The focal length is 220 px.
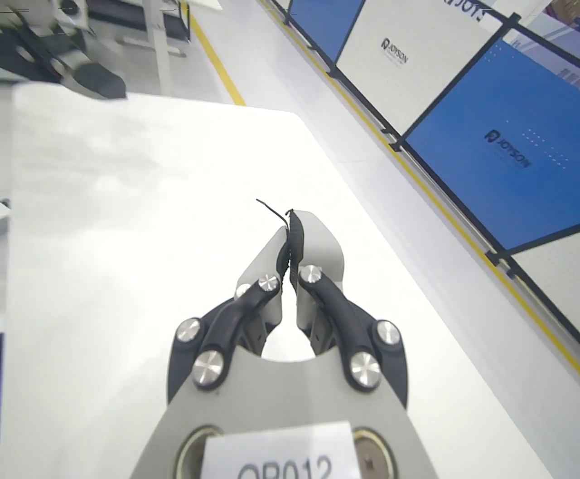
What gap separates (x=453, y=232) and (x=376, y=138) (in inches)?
46.41

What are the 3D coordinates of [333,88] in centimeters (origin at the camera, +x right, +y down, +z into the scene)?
(48.1, -168.7, 241.5)

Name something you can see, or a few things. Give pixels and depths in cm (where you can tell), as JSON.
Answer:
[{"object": "zip tie", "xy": [270, 209]}, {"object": "white table", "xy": [137, 182], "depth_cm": 33.0}]

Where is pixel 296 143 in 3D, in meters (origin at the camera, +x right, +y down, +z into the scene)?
(0.011, -0.237, 0.555)

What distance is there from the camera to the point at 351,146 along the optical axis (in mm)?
1927

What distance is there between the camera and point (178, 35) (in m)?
1.805

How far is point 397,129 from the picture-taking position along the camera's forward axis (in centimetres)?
224.8

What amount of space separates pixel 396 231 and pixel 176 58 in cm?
224.3

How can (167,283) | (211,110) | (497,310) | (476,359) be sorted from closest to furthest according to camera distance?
(167,283) < (211,110) < (476,359) < (497,310)

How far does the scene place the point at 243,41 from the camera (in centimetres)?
222.8

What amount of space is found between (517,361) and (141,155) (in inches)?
82.98

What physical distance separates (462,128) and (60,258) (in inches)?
100.62

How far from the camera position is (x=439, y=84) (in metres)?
1.853

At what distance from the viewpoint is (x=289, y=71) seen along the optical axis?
7.332 feet

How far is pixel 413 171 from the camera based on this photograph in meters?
2.086

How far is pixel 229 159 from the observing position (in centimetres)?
43.1

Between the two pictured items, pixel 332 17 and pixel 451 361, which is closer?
pixel 451 361

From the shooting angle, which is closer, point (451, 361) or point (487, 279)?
point (451, 361)
